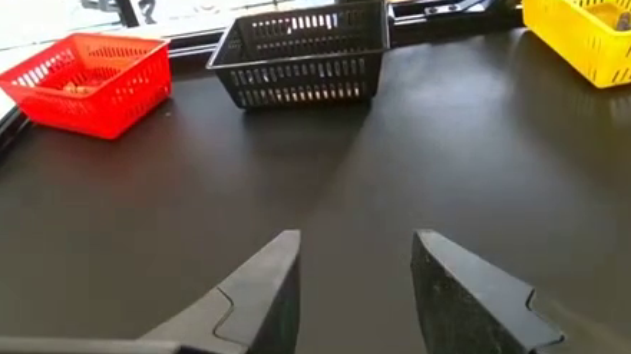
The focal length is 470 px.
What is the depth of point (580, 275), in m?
0.243
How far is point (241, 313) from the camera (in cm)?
6.7
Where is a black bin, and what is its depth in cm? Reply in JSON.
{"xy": [319, 60], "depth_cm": 38.4}
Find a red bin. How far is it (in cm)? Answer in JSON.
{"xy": [92, 102], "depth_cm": 39.8}
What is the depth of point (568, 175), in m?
0.300
